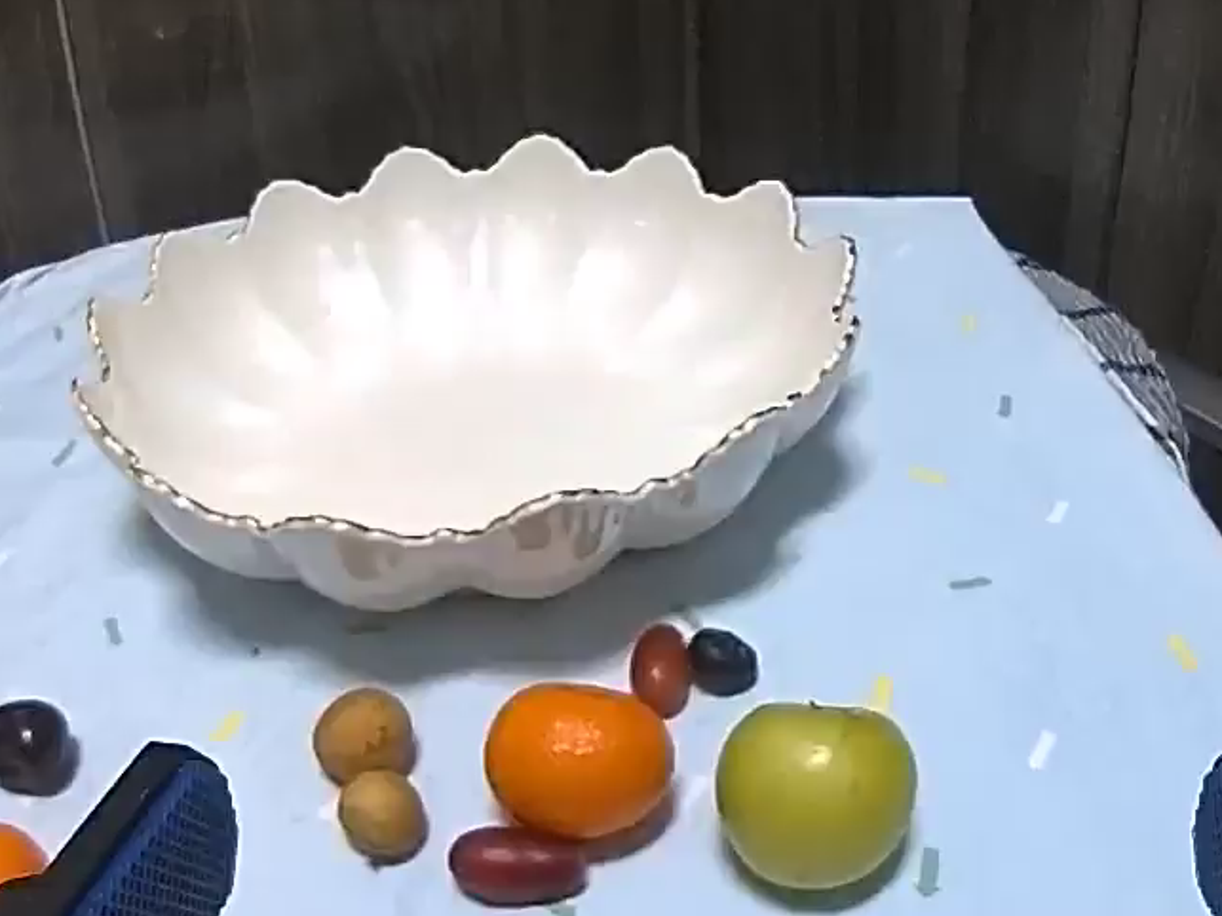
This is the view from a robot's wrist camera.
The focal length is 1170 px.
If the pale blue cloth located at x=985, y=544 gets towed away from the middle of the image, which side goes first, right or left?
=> right
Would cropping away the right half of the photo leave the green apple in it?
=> no
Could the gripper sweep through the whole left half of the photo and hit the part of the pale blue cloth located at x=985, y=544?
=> no
